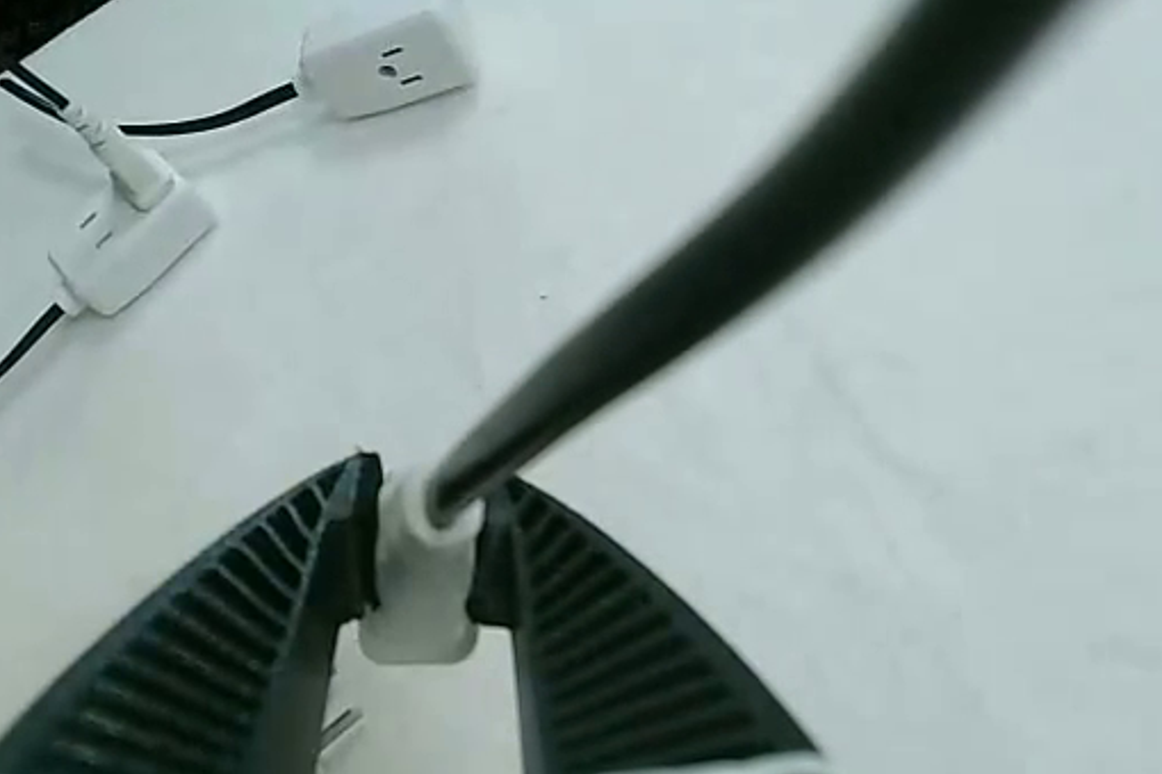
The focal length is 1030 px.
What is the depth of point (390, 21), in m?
0.277
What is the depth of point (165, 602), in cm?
10.2
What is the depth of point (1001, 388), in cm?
21.1
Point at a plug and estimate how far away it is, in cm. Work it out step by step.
Location: (415, 606)
Edge pixels: (376, 564), (473, 578)
Apparent size = √((473 - 376)² + (578 - 564)²) = 98 px
Real size ≈ 1.2 cm
Depth = focal length · real size / apparent size = 1030 · 1.2 / 98 = 12.6 cm
